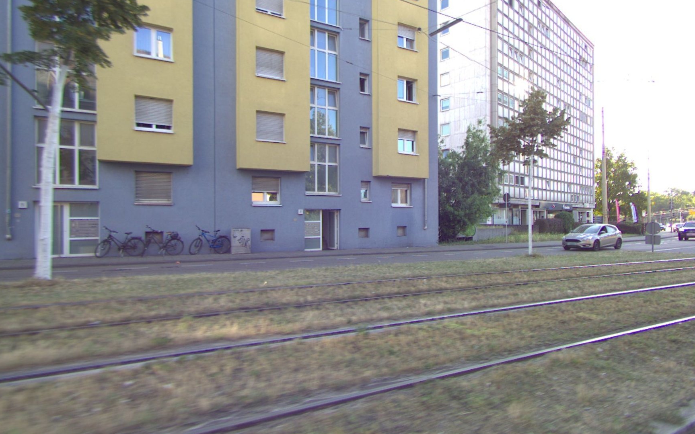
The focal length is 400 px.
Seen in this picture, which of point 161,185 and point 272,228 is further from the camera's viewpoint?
point 272,228

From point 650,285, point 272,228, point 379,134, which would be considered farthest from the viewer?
point 379,134

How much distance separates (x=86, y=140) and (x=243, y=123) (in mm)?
5955

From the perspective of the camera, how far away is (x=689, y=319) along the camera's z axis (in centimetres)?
518

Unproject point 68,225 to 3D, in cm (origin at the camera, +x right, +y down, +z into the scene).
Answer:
(-1054, 32, 1514)

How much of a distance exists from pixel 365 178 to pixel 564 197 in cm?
5087

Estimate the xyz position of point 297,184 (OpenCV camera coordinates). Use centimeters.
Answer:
(-244, -153, 1921)

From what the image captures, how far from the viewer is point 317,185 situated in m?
19.9

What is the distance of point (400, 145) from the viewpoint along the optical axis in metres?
25.9

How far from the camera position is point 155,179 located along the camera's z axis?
16464 mm

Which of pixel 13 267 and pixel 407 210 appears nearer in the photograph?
pixel 13 267

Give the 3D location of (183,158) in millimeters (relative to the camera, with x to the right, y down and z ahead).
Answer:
(-6678, -2307, 16185)

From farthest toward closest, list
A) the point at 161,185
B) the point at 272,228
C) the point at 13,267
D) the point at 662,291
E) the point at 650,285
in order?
the point at 272,228
the point at 161,185
the point at 13,267
the point at 650,285
the point at 662,291

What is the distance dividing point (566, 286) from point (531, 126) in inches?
309

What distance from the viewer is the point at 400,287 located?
25.1 ft

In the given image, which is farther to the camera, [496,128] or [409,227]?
[409,227]

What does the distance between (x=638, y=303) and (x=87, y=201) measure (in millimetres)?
17353

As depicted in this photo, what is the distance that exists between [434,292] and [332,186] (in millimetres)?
14319

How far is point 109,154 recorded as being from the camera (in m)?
15.0

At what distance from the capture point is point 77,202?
50.1 ft

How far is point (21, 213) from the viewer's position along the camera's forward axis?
14.2 m

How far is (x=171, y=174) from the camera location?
16643 mm

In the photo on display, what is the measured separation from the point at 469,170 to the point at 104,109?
66.4ft
